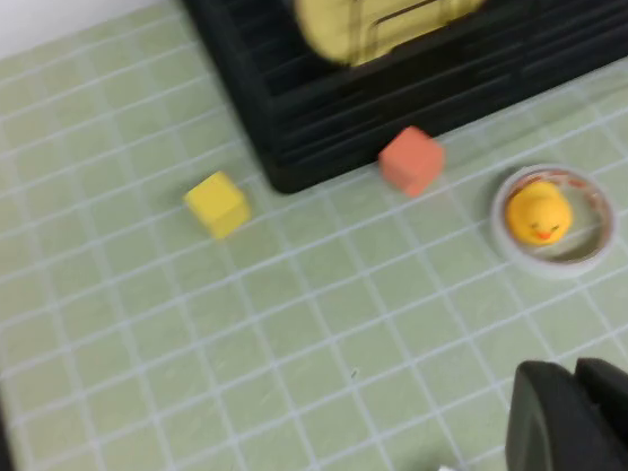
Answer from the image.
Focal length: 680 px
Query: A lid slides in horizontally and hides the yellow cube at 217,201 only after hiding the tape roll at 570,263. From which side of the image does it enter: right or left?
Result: right
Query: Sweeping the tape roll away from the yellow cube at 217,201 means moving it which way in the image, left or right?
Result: right
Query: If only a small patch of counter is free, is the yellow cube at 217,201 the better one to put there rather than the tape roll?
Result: yes
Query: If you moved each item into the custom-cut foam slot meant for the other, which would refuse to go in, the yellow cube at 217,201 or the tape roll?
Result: the tape roll
